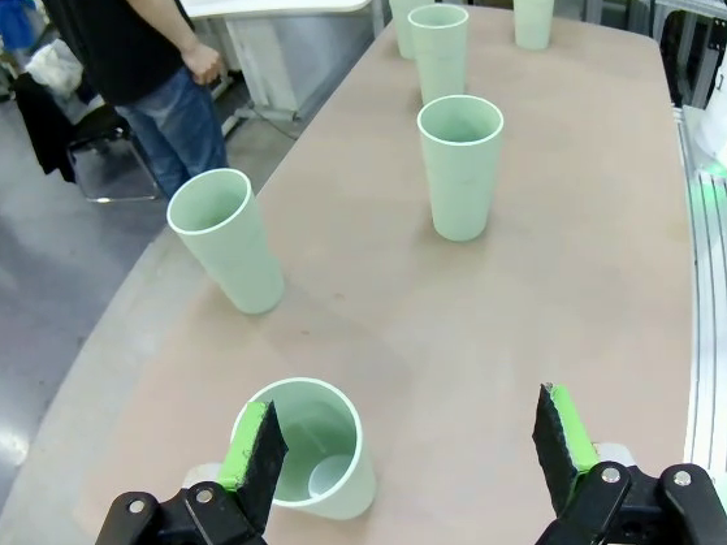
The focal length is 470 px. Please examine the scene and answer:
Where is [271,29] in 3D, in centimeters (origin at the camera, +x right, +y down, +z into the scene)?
(-42.6, -110.4, 191.7)

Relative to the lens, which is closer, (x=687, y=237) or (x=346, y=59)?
(x=687, y=237)

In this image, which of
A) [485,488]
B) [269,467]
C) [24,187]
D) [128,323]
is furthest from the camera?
[24,187]

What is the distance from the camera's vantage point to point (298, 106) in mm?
2296

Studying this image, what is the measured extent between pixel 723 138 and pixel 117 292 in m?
2.19

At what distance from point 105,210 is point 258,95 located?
1023 mm

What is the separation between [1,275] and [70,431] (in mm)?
1252

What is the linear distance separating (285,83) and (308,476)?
2.11 meters

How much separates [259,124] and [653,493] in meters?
2.59

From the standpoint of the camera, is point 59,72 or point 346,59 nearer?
point 59,72

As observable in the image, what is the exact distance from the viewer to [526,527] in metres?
0.37

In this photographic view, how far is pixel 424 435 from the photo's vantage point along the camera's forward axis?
1.431 ft

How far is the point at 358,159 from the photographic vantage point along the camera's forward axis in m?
0.69

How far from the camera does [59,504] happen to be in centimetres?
134.6

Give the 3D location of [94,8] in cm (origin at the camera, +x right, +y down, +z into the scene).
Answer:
(-65.2, -62.9, 87.2)

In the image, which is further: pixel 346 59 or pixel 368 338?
pixel 346 59

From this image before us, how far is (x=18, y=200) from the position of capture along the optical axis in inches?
99.53

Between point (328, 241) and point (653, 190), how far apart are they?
46.3 cm

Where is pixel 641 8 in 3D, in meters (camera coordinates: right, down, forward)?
(1.412, -1.346, 1.829)

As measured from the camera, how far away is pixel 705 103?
68.22 inches

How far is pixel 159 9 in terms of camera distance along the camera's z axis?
939mm

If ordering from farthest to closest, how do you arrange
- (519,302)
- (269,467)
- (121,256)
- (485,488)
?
(121,256)
(519,302)
(485,488)
(269,467)

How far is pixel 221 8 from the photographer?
1269mm
